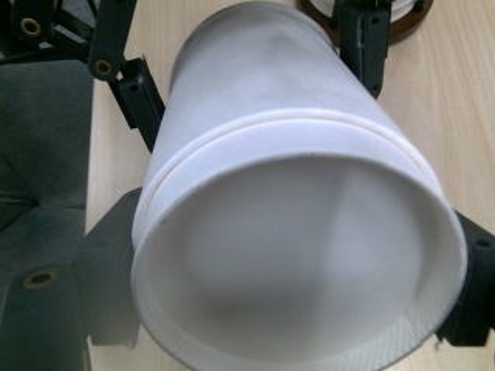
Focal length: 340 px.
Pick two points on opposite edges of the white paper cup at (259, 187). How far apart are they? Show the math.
True size ≈ 5.4 cm
Opposite edges: (144, 187), (438, 187)
Size in the image = 438 - 144 = 294 px
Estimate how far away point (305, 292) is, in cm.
7.3
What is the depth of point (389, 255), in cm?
6.9
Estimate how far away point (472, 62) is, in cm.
25.1
